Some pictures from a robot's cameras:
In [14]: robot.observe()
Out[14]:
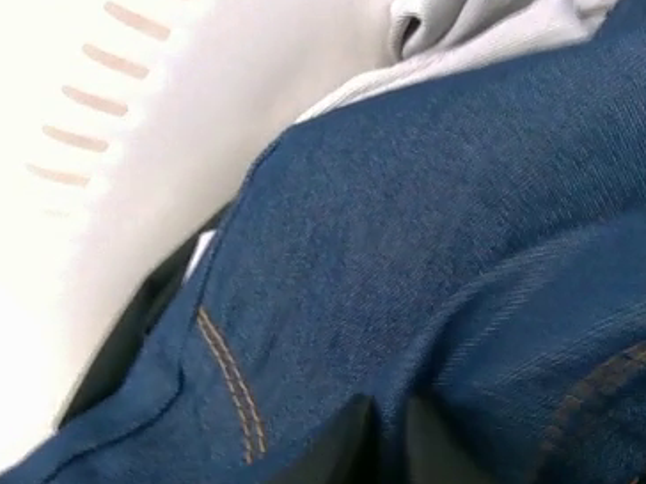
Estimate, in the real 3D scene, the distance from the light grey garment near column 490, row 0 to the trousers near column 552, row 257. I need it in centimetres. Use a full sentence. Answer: The straight-line distance between the light grey garment near column 490, row 0 and the trousers near column 552, row 257 is 8.9 centimetres.
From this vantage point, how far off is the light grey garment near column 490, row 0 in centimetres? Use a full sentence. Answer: The camera is separated from the light grey garment near column 490, row 0 by 18.4 centimetres.
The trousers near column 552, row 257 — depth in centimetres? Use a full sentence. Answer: From the lens, the trousers near column 552, row 257 are about 12.4 centimetres away.
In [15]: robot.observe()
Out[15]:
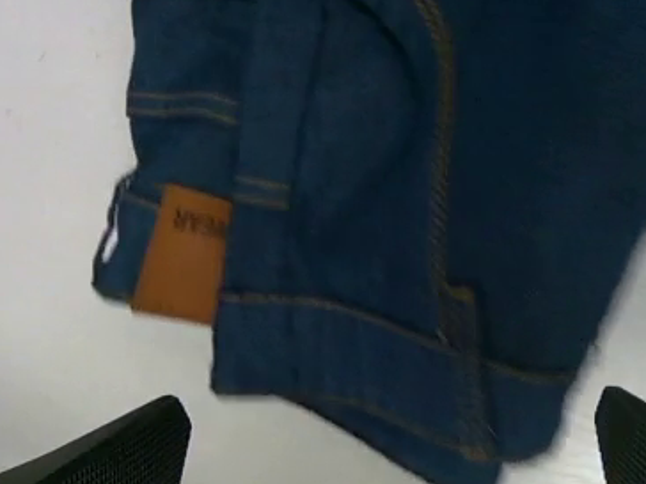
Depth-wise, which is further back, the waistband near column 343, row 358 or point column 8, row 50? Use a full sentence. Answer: Comparing how far the waistband near column 343, row 358 and point column 8, row 50 are from the camera, the farther is point column 8, row 50.
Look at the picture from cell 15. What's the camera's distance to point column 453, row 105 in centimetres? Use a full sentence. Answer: The estimated depth of point column 453, row 105 from the camera is 23.5 centimetres.
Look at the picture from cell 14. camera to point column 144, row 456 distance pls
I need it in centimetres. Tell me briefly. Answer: Point column 144, row 456 is at a depth of 18.2 centimetres.
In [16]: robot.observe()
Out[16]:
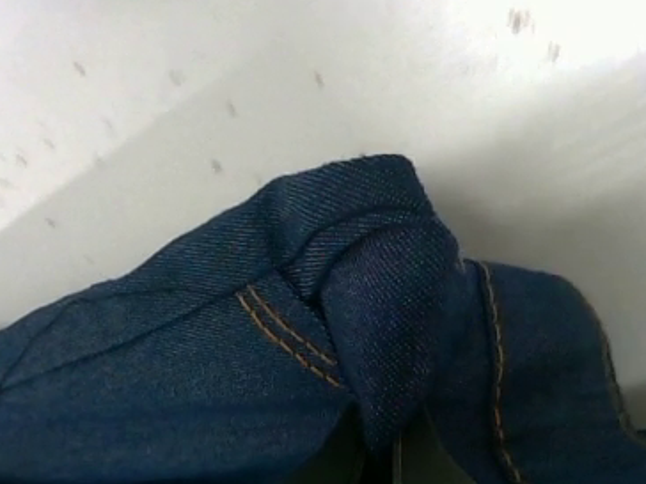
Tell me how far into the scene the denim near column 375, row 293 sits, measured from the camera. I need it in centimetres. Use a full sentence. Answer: From where the picture was taken, the denim near column 375, row 293 is about 13.0 centimetres away.
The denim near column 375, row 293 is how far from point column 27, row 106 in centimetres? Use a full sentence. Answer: The estimated distance from the denim near column 375, row 293 to point column 27, row 106 is 17.3 centimetres.
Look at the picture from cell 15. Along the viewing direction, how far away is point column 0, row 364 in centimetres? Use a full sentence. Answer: As far as I can tell, point column 0, row 364 is 36.5 centimetres from the camera.
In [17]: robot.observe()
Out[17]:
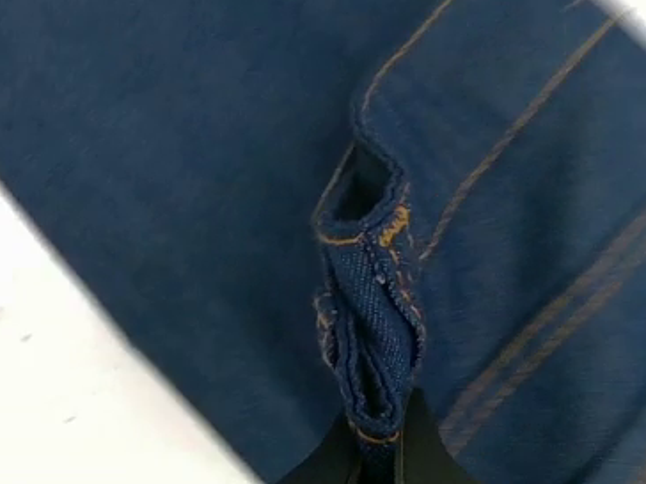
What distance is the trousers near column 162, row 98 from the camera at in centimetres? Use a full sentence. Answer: The camera is separated from the trousers near column 162, row 98 by 25.3 centimetres.
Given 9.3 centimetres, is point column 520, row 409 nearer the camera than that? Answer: no
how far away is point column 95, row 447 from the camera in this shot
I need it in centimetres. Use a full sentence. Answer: In camera coordinates, point column 95, row 447 has a depth of 24.6 centimetres.
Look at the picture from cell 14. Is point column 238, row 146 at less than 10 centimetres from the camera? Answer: no
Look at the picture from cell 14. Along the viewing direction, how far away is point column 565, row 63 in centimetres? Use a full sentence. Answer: The z-distance from the camera to point column 565, row 63 is 14.0 centimetres.
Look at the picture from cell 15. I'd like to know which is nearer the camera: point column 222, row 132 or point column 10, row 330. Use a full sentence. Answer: Of the two, point column 222, row 132 and point column 10, row 330, the one nearest the camera is point column 222, row 132.
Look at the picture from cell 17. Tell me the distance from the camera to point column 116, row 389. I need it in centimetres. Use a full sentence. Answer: Point column 116, row 389 has a depth from the camera of 24.7 centimetres.
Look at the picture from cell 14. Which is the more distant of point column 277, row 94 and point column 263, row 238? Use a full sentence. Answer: For point column 277, row 94 versus point column 263, row 238, the deeper object is point column 277, row 94.
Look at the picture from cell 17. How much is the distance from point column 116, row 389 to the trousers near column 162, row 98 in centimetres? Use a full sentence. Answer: As the crow flies, point column 116, row 389 to the trousers near column 162, row 98 is 10.1 centimetres.
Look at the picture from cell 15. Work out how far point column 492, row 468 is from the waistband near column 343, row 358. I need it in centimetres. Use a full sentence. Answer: The estimated distance from the waistband near column 343, row 358 to point column 492, row 468 is 7.1 centimetres.
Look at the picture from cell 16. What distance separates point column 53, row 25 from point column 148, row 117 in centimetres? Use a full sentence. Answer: The estimated distance from point column 148, row 117 to point column 53, row 25 is 4.1 centimetres.
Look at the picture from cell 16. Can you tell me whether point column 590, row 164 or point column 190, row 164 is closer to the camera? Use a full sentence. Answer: Depth-wise, of point column 590, row 164 and point column 190, row 164, the nearer is point column 590, row 164.
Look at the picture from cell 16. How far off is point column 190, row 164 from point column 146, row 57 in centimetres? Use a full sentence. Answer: As the crow flies, point column 146, row 57 to point column 190, row 164 is 3.5 centimetres.
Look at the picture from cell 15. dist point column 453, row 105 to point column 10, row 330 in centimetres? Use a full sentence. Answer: Measured in 3D, the distance from point column 453, row 105 to point column 10, row 330 is 25.0 centimetres.
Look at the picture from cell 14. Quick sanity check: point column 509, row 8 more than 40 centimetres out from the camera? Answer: no
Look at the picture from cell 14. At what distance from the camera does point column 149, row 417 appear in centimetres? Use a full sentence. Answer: Point column 149, row 417 appears at a camera distance of 18.3 centimetres.
